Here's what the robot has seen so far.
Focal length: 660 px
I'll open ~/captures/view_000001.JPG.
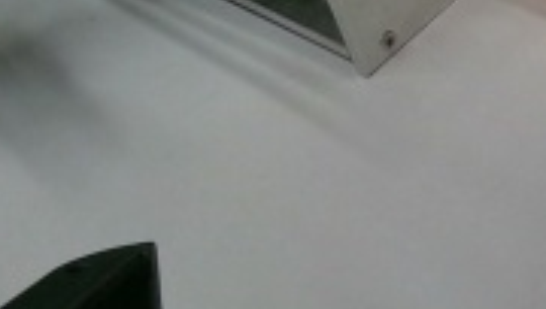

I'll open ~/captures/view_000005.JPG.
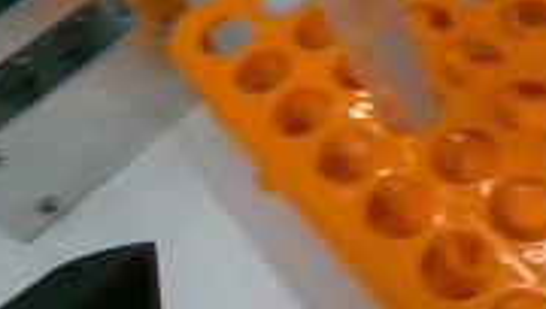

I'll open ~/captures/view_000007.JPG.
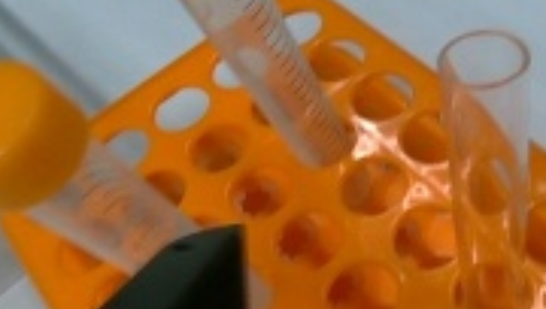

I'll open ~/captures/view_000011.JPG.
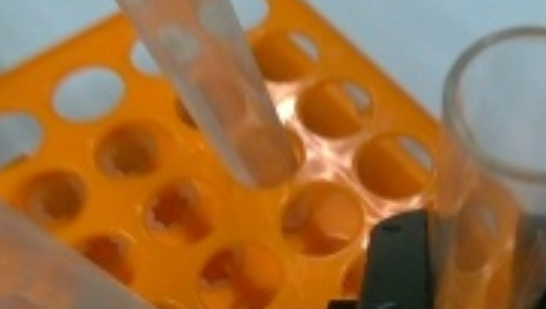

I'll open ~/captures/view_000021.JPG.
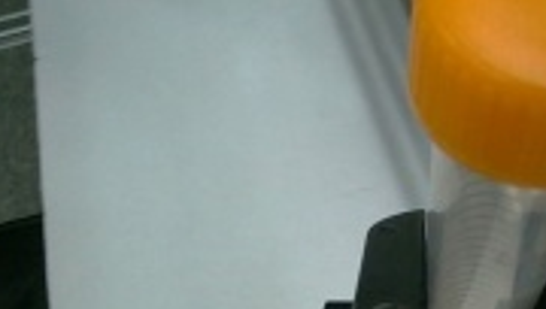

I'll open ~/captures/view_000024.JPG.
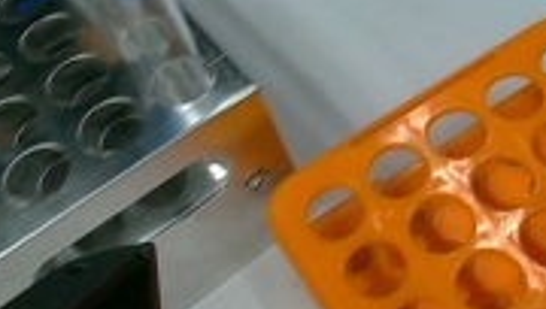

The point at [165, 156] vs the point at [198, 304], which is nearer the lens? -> the point at [165, 156]
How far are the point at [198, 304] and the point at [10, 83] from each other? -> 0.094 m
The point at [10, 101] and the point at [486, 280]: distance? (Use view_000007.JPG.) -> 0.098 m
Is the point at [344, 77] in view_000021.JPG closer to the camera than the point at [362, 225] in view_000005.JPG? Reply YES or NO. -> NO
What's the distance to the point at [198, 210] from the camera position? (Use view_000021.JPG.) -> 0.288 m
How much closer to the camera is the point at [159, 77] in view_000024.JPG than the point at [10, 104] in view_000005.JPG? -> 0.031 m
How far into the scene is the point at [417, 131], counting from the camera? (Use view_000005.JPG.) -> 0.174 m
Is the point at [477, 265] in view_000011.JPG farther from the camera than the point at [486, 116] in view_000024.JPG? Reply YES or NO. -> NO
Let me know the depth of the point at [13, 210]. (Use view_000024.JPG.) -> 0.193 m
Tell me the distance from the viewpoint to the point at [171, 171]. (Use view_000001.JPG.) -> 0.292 m
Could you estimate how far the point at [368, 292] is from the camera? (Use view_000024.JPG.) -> 0.178 m
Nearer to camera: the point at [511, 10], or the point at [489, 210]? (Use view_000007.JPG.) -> the point at [489, 210]
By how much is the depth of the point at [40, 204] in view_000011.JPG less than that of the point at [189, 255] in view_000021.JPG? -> 0.109 m
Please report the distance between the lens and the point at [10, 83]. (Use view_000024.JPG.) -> 0.221 m
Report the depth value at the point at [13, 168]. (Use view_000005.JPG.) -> 0.245 m
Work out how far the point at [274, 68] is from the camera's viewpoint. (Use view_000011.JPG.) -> 0.182 m
